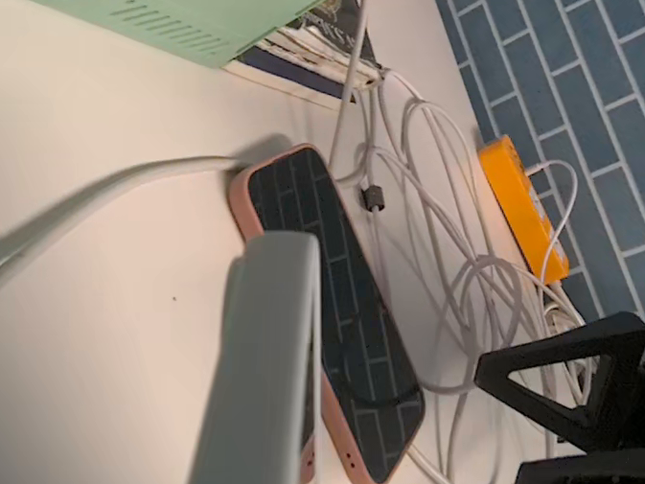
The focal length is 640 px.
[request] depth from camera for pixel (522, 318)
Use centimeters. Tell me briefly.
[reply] Depth: 60.2 cm.
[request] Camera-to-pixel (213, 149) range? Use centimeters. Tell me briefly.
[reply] I'd say 28.3 cm.
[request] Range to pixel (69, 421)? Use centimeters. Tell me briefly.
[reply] Approximately 18.8 cm.
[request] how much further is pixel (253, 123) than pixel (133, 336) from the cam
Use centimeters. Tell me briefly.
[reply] Roughly 10.2 cm farther from the camera.
